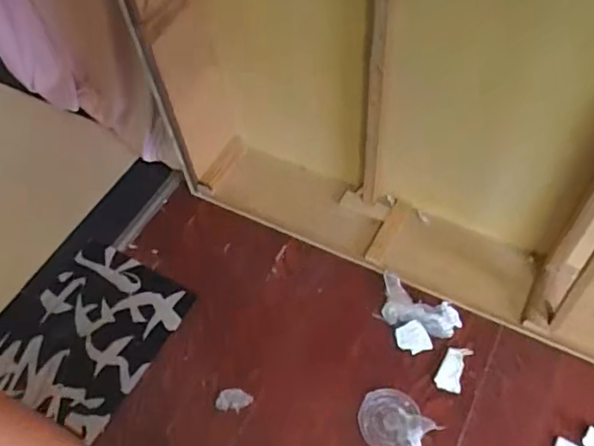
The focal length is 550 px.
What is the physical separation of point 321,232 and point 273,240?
0.13m

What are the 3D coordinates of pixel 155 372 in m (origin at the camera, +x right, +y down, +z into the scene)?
(-0.348, 0.366, 1.360)

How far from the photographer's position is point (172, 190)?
162.6cm

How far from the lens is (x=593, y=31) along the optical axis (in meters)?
1.36

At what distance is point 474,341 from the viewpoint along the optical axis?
53.05 inches

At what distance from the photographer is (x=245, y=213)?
1557 mm

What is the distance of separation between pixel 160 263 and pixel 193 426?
1.599 ft

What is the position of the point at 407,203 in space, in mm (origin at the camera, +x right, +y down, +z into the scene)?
(311, -54, 1557)

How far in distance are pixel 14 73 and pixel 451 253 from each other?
60.38 inches

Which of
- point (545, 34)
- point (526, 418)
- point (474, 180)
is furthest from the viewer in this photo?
point (474, 180)

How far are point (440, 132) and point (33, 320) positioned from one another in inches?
46.96

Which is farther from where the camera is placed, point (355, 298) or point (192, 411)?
point (355, 298)

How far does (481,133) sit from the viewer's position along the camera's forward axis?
158.3 centimetres

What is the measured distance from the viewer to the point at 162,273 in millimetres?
1593

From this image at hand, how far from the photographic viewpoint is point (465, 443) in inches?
48.34

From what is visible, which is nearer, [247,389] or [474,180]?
[247,389]

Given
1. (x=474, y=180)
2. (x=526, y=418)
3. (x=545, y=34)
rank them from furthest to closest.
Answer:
1. (x=474, y=180)
2. (x=545, y=34)
3. (x=526, y=418)

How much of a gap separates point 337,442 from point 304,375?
18.2 cm

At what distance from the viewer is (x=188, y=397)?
1336mm

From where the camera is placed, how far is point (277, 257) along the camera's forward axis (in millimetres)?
1520

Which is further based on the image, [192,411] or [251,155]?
[251,155]

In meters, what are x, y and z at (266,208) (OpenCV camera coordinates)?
(-0.085, -0.040, 1.558)

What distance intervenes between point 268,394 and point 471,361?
0.49 metres
